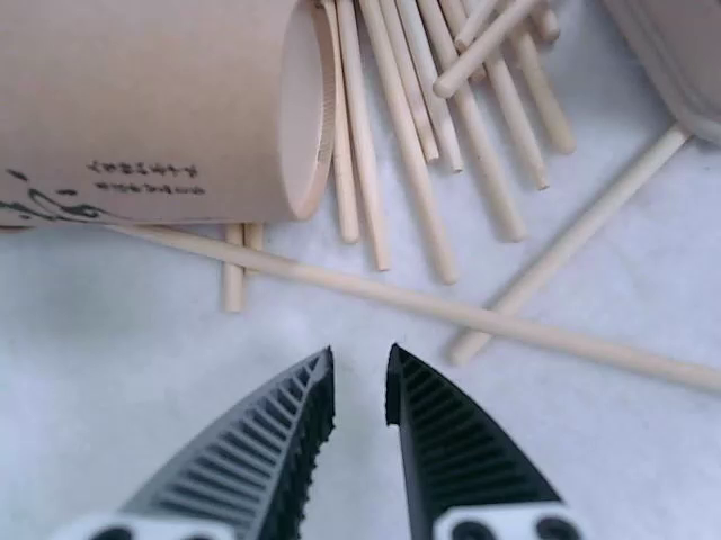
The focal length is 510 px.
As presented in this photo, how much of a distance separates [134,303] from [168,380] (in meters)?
0.03

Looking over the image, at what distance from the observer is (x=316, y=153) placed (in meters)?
0.17

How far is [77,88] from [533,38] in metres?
0.14

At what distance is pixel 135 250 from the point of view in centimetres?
18.6

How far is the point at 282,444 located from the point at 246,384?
0.267 feet

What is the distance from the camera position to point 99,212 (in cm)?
13.2

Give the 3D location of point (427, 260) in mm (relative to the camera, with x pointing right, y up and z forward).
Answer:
(27, 1, 178)

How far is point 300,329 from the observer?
178mm

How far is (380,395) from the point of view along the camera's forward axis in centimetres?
17.5

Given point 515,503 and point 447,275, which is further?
point 447,275

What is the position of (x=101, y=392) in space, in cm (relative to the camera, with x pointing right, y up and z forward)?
(-8.8, -4.5, 18.3)

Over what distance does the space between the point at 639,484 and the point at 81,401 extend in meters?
0.19

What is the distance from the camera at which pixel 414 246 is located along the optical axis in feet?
0.59

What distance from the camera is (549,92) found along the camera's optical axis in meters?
0.17

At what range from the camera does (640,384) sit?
16.7 cm

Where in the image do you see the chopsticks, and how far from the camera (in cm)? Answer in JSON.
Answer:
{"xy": [451, 125], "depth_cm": 17.3}
